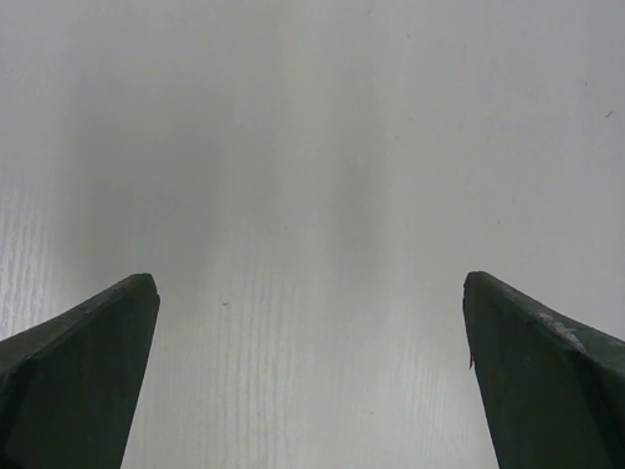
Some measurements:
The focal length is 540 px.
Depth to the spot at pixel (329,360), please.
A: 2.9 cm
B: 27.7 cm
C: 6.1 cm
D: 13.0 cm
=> B
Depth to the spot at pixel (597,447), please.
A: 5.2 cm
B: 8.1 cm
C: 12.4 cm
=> B
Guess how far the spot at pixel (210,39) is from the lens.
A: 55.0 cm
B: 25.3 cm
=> B
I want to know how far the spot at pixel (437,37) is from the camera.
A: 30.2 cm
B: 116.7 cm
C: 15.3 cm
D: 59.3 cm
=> A
